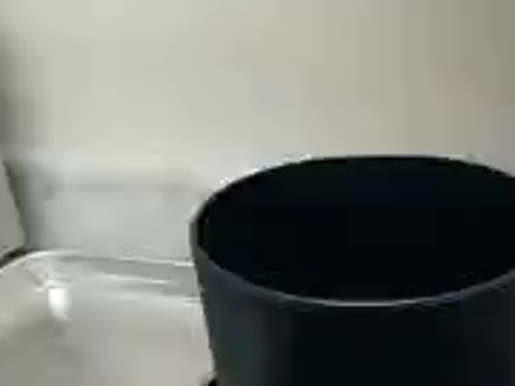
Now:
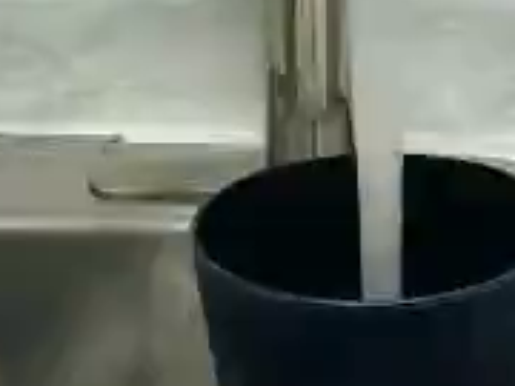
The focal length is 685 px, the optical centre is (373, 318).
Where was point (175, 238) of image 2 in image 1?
out of view
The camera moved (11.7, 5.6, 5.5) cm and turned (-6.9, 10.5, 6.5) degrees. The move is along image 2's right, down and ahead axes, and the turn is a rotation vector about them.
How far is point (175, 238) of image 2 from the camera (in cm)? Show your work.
In image 1: out of view, so can't triangulate
Depth ≈ 36.1 cm
